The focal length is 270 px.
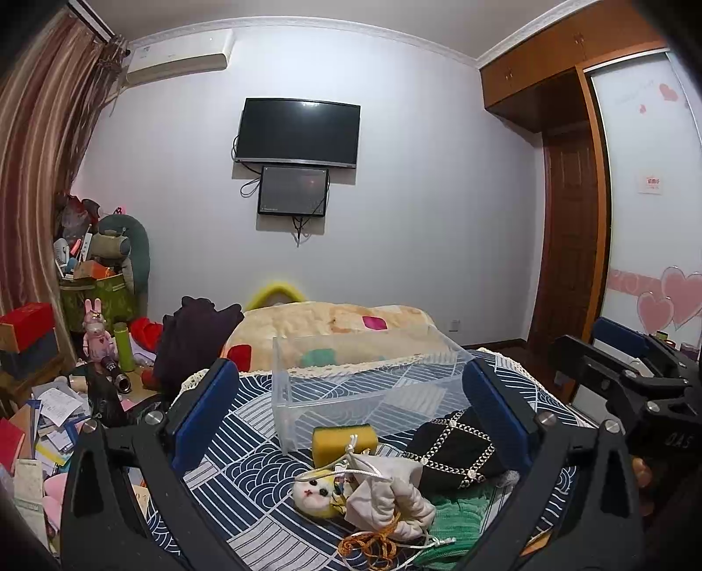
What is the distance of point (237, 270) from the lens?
5.098 ft

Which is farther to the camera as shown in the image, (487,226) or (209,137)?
(487,226)

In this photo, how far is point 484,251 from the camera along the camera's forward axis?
1916mm

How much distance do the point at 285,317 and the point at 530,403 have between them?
733 millimetres

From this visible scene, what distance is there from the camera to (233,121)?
1355 mm

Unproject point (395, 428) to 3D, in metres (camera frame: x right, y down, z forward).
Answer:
(0.052, 0.168, 0.281)

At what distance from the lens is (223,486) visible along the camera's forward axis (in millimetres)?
191

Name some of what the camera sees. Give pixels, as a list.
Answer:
- red wardrobe door sticker (653,181)

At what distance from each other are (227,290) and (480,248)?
5.974 feet

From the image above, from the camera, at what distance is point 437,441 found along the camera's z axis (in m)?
0.213

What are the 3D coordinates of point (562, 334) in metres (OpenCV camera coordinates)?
(1.754, 0.420, 1.708)

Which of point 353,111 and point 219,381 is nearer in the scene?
point 219,381

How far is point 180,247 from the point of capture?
1435mm

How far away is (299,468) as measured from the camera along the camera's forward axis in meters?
0.231

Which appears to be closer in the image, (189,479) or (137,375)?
(189,479)

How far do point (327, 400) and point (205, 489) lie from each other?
0.546 ft

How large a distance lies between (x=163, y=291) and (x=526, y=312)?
116.90 inches

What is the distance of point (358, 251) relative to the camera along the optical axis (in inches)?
66.83
